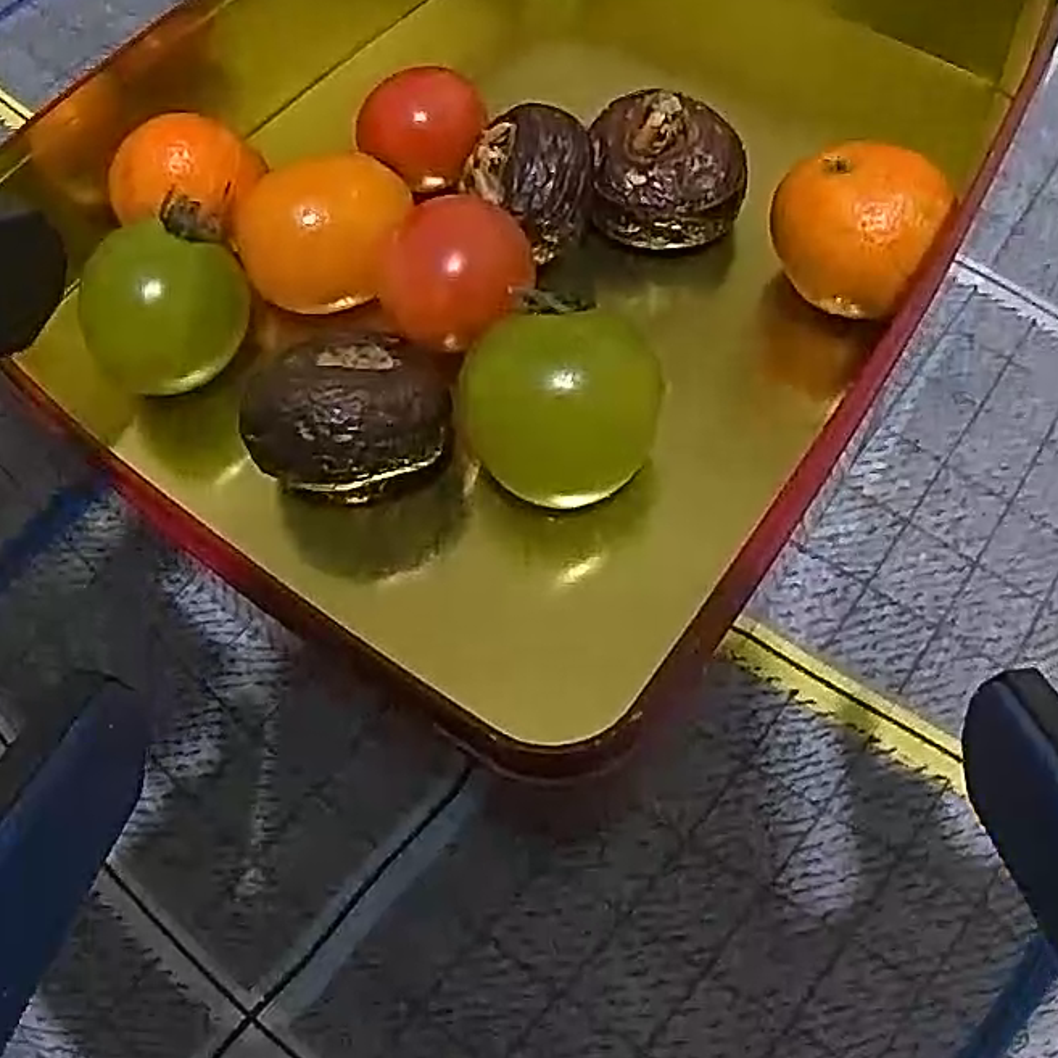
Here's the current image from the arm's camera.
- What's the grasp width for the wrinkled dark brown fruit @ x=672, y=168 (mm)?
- 34 mm.
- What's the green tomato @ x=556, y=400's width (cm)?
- 3.6 cm.
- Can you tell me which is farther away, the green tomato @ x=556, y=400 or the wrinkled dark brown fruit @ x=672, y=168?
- The wrinkled dark brown fruit.
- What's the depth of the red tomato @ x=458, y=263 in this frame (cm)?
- 18.4 cm.
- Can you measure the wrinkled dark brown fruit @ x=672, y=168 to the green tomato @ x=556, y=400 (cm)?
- 7.0 cm.
